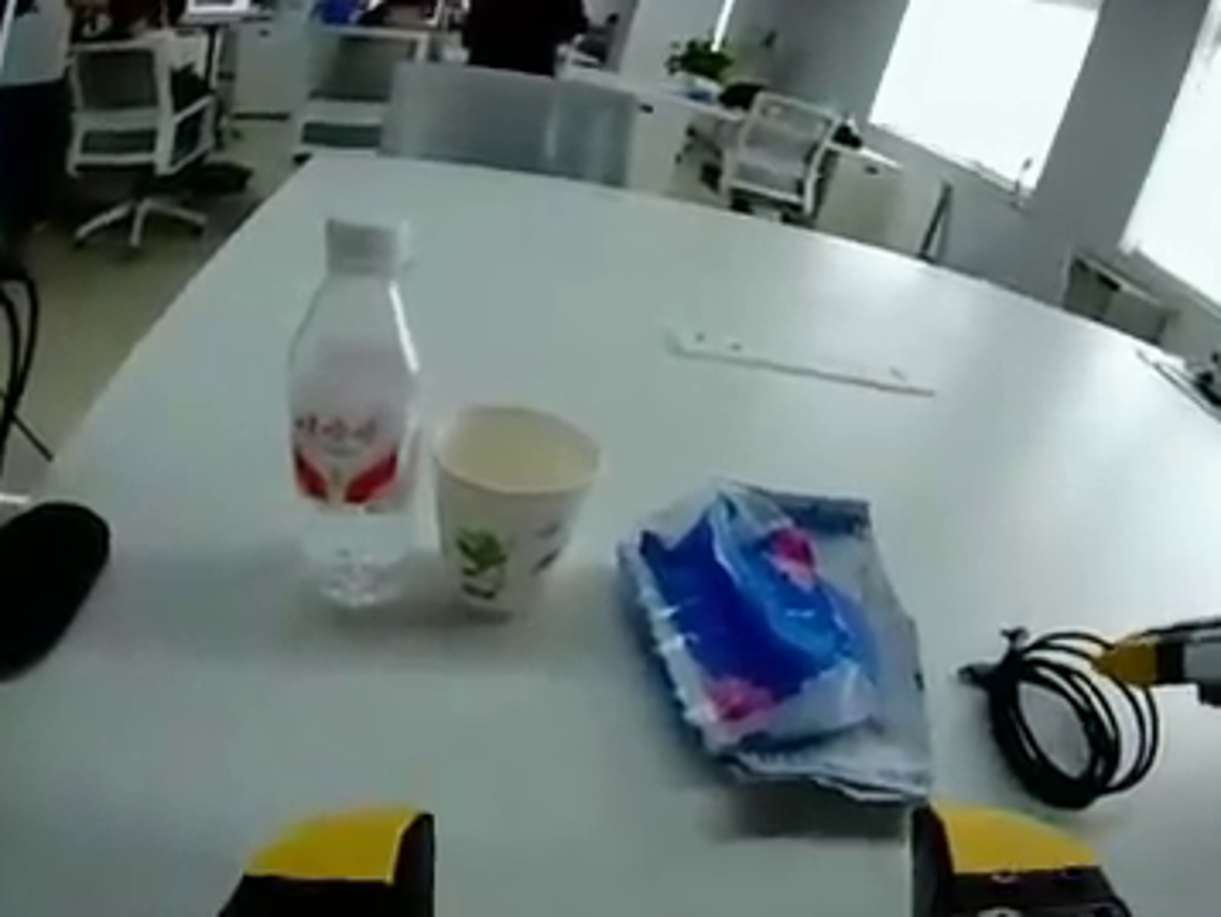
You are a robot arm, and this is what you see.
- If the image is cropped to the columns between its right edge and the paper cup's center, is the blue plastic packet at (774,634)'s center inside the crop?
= yes
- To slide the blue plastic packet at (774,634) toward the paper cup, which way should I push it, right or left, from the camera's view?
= left
